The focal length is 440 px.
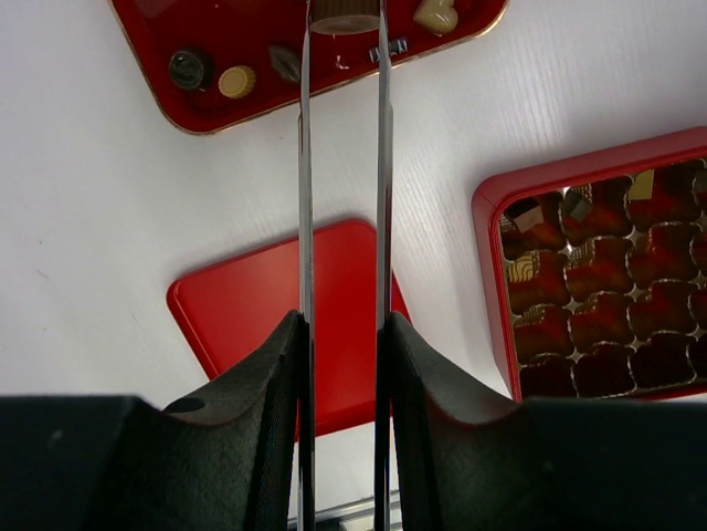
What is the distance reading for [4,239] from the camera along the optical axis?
0.350 m

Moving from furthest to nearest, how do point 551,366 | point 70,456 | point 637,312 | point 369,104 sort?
point 551,366, point 637,312, point 369,104, point 70,456

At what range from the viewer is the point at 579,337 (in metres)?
0.333

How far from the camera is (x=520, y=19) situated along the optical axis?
28.0cm

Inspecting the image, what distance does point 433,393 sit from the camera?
0.079 m

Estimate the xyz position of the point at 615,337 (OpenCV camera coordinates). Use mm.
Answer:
(193, 52, 318)

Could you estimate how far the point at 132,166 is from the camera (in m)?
0.324

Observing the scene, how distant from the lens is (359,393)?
0.395 m

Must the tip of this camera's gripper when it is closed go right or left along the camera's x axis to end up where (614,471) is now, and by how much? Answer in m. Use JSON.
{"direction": "right", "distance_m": 0.022}

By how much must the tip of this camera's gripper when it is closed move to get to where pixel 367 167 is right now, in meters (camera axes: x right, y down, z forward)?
(0.013, -0.092, 0.170)

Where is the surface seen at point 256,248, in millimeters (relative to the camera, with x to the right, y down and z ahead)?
(-78, -16, 346)

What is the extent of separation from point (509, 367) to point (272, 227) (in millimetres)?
209

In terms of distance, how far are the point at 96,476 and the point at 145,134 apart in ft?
1.098

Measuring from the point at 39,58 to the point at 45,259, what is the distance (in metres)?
0.154

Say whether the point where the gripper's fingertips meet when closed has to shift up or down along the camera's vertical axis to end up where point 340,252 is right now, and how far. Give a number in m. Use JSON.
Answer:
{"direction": "up", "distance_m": 0.030}

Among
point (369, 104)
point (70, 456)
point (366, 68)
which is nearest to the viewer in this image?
point (70, 456)

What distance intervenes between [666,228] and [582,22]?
0.154 meters

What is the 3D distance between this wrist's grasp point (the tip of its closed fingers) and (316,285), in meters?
0.204

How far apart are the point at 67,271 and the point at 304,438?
13.05 inches

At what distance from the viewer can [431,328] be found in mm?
370

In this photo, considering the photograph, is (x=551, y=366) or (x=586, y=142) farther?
(x=551, y=366)

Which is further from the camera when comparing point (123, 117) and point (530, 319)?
point (530, 319)

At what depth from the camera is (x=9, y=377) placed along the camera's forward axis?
0.403 meters

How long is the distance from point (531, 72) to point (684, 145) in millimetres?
105

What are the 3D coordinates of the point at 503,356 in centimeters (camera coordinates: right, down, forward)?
(11.4, 6.8, 33.2)

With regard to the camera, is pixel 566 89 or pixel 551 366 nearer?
pixel 566 89

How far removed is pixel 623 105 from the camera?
298 millimetres
